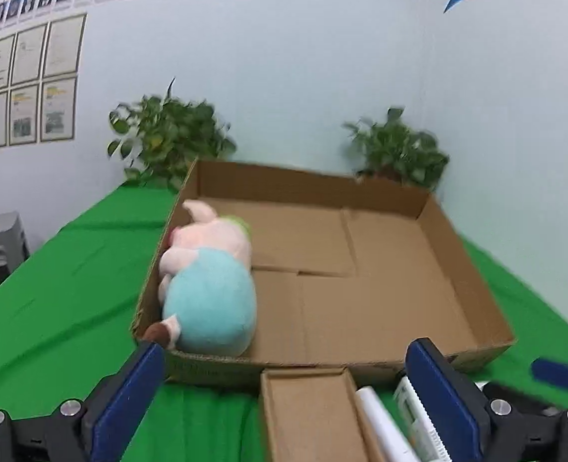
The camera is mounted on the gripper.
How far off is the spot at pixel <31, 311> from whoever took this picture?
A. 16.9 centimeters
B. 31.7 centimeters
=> B.
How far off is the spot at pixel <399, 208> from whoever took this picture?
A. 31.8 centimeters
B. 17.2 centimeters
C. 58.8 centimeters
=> C.
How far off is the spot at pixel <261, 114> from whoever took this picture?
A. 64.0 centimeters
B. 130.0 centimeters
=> B.
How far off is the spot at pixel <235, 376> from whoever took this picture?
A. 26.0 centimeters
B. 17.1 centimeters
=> A.
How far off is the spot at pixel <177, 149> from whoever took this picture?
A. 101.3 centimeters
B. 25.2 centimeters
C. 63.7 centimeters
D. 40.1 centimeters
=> A.
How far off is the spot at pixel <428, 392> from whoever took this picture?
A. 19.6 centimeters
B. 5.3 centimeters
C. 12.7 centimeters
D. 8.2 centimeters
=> D.
